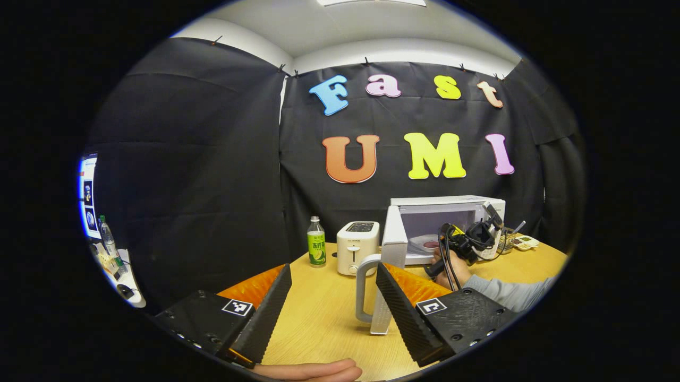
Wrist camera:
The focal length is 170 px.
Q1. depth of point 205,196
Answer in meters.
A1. 0.579 m.

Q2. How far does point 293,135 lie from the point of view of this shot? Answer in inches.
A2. 38.0 in.

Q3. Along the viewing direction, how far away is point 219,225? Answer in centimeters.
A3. 62.1 cm.

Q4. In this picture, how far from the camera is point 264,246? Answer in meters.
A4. 0.808 m.

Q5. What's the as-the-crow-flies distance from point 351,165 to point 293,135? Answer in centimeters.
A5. 42.7 cm.

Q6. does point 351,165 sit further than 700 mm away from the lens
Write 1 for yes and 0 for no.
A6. 1

